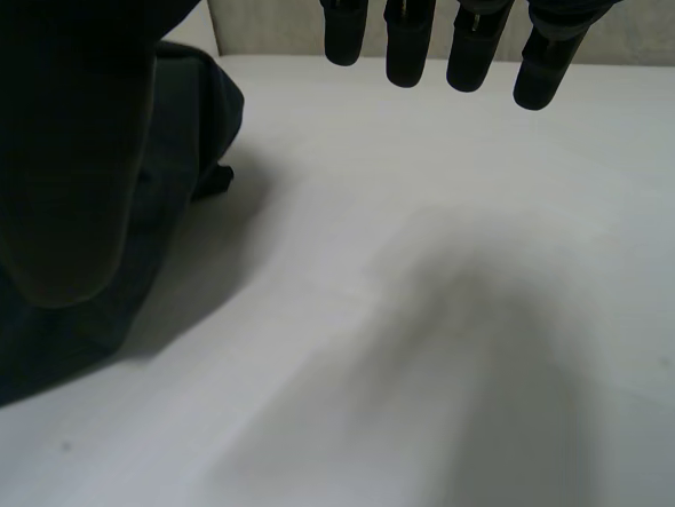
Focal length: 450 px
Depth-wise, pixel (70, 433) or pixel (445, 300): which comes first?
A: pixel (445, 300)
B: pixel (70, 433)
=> B
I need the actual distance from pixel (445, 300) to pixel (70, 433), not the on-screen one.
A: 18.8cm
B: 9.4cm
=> A
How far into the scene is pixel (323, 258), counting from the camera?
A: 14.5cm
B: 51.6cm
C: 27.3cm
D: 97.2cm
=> C
